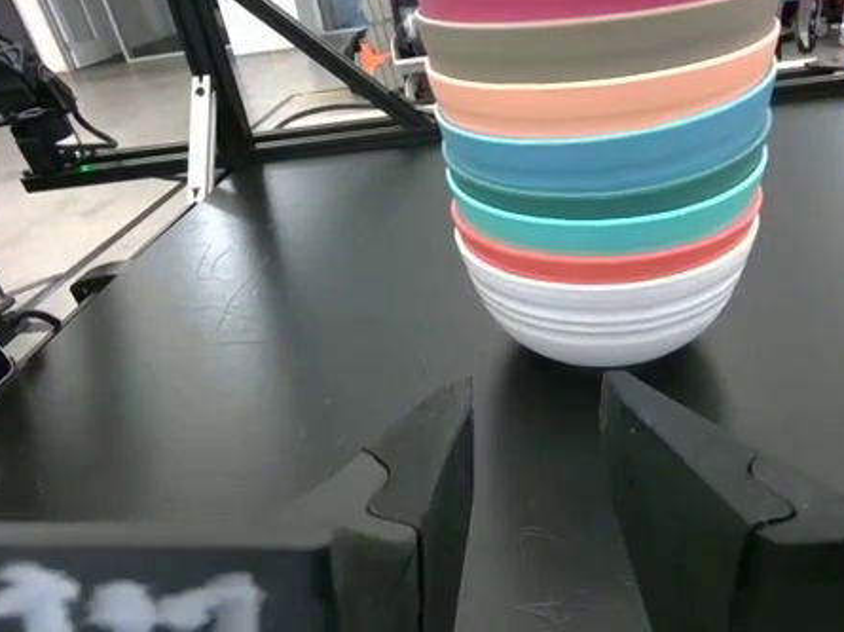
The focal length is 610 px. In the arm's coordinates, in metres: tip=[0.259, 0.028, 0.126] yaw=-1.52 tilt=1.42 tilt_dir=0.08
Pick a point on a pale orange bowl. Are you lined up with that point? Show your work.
Pale orange bowl: pixel (623, 103)
Where the gripper would land if it went straight down: below the image
Error right in the image ≈ 0.044 m
Error up in the image ≈ 0.141 m
Image right, in the arm's axes = (cos(yaw), sin(yaw)) = (cos(-1.52), sin(-1.52)) = (0.051, -0.999)
Image up, in the arm's axes = (-sin(yaw), cos(yaw)) = (0.999, 0.051)
Move = error right × image right + error up × image up = 0.044 × (0.051, -0.999) + 0.141 × (0.999, 0.051) = (0.143, -0.037) m
New position = tip + move = (0.259, 0.028) + (0.143, -0.037) = (0.402, -0.009) m
Distance to move = √(0.143² + (-0.037)²) = 0.148 m
Lined up (within 0.02 m)? 0.148 ≥ 0.02, so no
